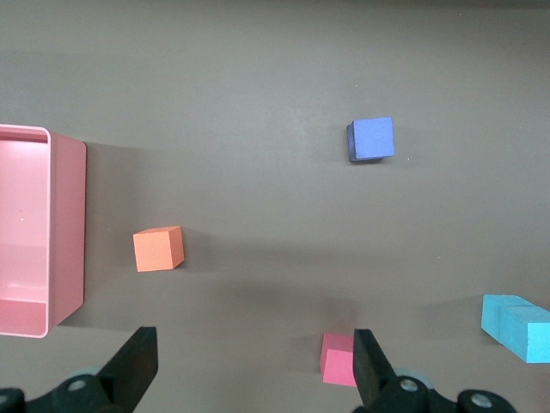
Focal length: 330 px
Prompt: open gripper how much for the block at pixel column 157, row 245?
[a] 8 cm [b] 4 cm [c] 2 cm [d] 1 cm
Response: [a]

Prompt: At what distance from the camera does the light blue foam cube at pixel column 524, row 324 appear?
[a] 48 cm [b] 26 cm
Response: [a]

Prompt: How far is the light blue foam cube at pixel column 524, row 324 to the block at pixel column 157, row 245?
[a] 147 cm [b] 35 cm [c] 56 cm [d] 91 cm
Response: [c]

